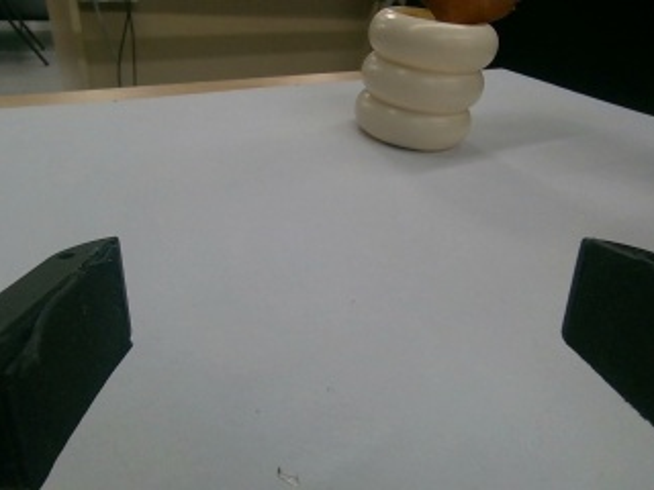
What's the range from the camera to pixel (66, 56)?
1493 mm
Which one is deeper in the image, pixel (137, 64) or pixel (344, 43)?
pixel (344, 43)
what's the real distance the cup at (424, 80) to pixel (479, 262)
166 mm
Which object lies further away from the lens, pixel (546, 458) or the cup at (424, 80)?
the cup at (424, 80)
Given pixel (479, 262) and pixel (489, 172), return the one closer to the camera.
pixel (479, 262)
